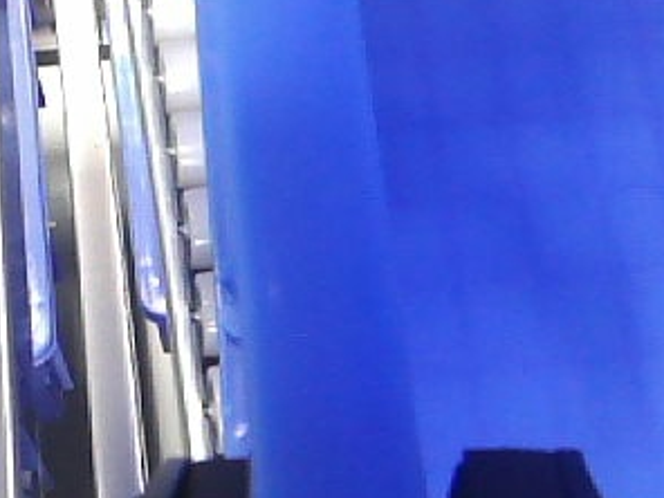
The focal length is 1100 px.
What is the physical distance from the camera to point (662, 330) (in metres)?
0.276

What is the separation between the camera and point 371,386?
3.91 inches

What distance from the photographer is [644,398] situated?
0.892ft

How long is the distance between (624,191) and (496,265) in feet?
0.133

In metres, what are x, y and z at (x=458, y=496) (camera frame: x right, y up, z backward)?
(0.012, -0.023, -0.101)

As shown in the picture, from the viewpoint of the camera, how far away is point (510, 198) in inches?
11.17

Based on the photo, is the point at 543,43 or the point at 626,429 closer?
the point at 626,429

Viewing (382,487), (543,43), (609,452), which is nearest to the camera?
(382,487)

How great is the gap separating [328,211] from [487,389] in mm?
172

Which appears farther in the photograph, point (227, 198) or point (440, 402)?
point (440, 402)

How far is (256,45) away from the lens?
0.119 m

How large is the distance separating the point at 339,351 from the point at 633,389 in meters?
0.188

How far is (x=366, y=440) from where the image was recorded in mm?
95

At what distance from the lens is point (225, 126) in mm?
115

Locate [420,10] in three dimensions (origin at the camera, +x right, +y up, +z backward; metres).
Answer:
(0.025, 0.066, -0.301)

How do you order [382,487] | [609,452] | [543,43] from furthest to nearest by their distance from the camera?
[543,43]
[609,452]
[382,487]

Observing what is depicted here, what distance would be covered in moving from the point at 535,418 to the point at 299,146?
173 mm

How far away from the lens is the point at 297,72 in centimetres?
11.6

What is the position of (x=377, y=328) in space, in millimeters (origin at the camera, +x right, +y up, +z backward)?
(4, -7, -103)

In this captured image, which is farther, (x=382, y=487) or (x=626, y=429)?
(x=626, y=429)

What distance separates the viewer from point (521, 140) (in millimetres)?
289

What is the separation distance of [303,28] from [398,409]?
0.045 m

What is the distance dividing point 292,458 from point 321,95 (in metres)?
0.041
